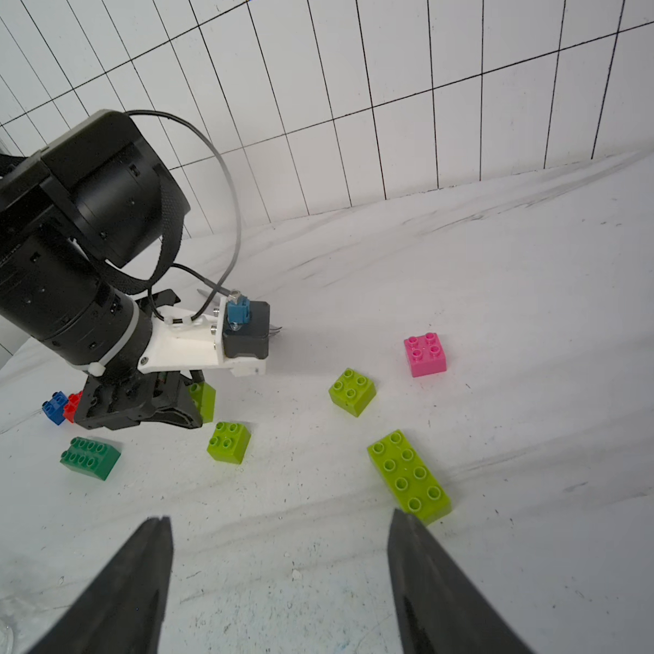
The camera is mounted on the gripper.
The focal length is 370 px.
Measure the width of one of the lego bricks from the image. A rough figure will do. around 33 millimeters
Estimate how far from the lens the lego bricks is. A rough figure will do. around 281 millimeters
